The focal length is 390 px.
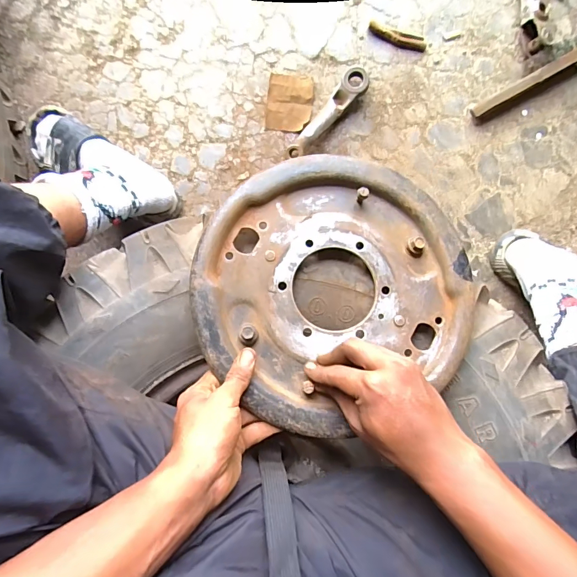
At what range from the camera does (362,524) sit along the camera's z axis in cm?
36.8

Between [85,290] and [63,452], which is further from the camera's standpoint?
[85,290]

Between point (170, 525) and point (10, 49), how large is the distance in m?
0.77

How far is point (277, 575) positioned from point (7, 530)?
0.19m

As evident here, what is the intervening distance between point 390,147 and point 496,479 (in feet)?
1.74

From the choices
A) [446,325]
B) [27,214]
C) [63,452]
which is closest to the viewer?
[63,452]

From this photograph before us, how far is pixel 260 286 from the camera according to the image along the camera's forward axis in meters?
0.42

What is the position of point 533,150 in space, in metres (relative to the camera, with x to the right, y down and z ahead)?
(0.417, -0.235, 0.671)

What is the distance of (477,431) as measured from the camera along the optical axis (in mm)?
445

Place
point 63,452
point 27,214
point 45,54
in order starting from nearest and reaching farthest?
point 63,452, point 27,214, point 45,54

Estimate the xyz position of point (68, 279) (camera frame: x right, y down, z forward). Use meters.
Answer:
(-0.253, -0.010, 0.454)

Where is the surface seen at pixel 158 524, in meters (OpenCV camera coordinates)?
(-0.094, 0.171, 0.285)

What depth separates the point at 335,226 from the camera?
441 mm

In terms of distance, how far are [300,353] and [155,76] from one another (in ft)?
1.80

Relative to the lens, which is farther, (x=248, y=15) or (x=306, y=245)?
(x=248, y=15)

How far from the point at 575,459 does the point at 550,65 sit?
0.60 meters

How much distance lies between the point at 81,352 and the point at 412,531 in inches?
14.98

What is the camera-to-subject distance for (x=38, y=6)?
2.126ft

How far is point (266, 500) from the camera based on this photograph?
0.35 m

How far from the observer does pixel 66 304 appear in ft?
1.48

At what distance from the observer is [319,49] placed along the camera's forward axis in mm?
668

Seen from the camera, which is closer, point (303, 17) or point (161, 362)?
point (161, 362)

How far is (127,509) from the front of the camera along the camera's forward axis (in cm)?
28.4
